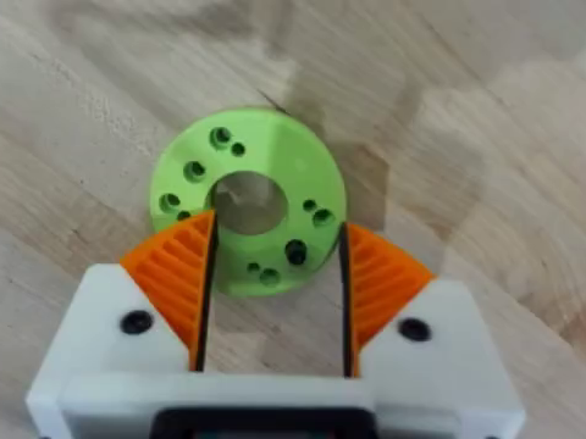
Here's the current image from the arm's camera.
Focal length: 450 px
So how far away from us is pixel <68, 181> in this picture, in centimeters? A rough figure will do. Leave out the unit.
21
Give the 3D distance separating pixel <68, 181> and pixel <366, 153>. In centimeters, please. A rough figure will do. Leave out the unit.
14
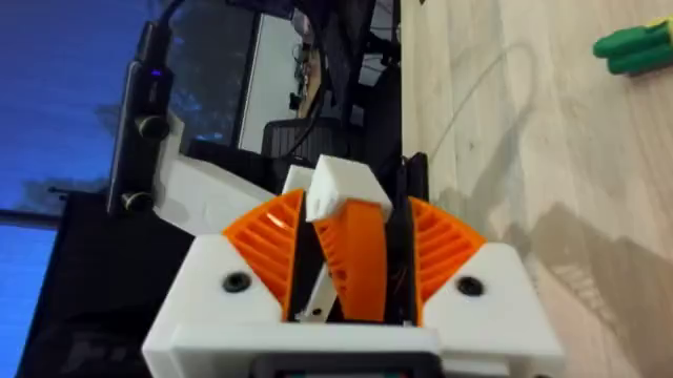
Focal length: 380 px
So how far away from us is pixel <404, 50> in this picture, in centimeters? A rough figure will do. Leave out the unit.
62
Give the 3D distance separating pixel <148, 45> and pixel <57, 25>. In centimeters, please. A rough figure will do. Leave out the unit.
251
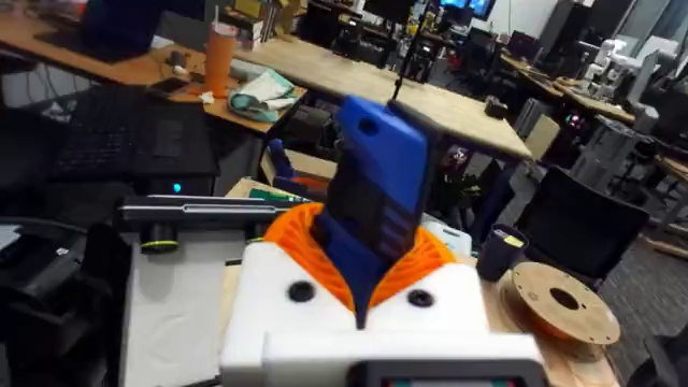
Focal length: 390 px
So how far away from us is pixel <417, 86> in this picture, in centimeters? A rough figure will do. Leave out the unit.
293
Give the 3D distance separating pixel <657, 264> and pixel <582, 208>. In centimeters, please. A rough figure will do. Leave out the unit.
237
